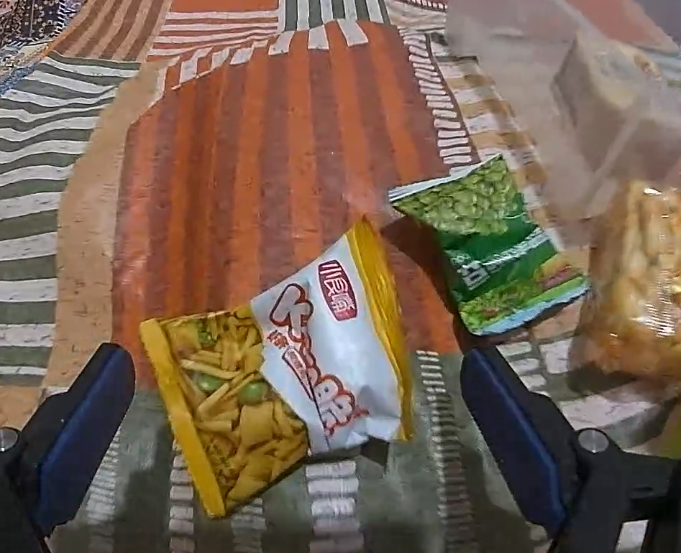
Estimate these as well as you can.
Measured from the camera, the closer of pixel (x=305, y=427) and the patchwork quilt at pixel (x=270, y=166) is pixel (x=305, y=427).
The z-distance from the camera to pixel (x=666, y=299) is 12.2 cm.
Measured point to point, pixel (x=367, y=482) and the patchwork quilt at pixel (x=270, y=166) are 13.3 cm apart.
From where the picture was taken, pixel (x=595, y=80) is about 13.2 cm away.
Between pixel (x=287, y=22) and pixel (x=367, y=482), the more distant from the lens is pixel (x=287, y=22).
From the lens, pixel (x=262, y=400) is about 11.8 cm away.
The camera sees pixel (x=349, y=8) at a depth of 38.1 cm.
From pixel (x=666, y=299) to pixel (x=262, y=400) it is 13.6 cm.
